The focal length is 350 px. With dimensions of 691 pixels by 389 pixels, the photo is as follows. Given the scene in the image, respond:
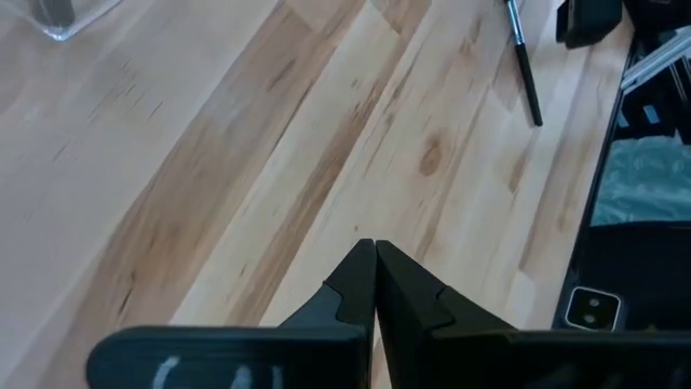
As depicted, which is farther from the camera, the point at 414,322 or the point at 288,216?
the point at 288,216

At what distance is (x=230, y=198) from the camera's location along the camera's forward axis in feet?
0.618

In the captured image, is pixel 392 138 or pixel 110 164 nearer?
pixel 110 164

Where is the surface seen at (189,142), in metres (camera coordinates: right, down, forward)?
(-0.080, -0.028, 0.177)

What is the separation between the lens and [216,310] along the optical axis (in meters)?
0.184

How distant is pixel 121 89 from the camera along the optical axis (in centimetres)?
16.0

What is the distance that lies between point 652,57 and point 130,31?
60.7 cm

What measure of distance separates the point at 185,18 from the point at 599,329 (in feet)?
1.438

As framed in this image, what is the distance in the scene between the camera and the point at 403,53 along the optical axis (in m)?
0.256

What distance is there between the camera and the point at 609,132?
18.08 inches

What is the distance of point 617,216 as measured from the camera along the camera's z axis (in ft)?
5.959

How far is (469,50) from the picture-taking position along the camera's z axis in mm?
298

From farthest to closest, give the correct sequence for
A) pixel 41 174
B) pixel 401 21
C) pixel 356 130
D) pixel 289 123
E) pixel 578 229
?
1. pixel 578 229
2. pixel 401 21
3. pixel 356 130
4. pixel 289 123
5. pixel 41 174

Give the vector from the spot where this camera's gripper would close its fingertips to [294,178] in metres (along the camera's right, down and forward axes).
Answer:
(-0.042, -0.031, 0.100)

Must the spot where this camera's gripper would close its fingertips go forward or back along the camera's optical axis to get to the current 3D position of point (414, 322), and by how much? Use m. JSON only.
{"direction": "back", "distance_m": 0.042}

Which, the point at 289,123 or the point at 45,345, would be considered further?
the point at 289,123

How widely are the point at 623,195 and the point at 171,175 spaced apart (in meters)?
2.298

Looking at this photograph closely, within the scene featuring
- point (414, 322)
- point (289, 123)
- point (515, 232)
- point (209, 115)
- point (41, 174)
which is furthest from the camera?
point (515, 232)

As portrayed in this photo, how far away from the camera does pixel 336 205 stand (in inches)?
8.87

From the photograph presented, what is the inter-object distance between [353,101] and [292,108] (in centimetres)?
4.6

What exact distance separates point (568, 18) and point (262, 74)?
24.8cm

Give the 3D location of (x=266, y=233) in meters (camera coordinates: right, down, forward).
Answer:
(-0.047, 0.020, 0.199)

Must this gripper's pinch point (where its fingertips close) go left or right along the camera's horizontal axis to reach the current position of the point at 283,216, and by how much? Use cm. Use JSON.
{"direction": "left", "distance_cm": 4.8}

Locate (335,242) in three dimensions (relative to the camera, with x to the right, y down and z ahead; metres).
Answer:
(-0.008, 0.028, 0.225)

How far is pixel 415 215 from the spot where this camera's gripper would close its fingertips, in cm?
16.0

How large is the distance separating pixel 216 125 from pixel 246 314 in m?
0.104

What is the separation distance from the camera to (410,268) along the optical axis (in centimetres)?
8.5
